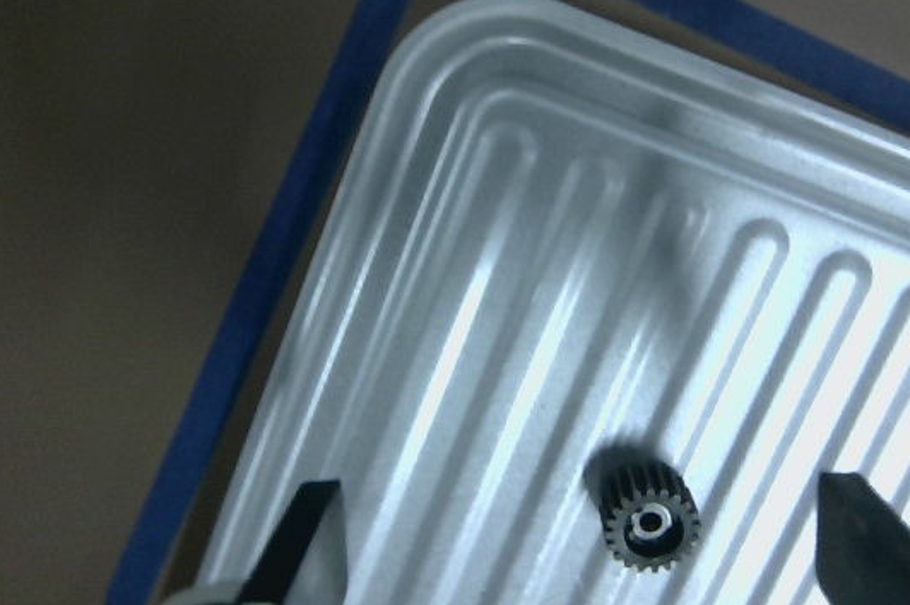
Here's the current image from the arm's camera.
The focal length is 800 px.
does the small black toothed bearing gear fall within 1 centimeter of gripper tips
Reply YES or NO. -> NO
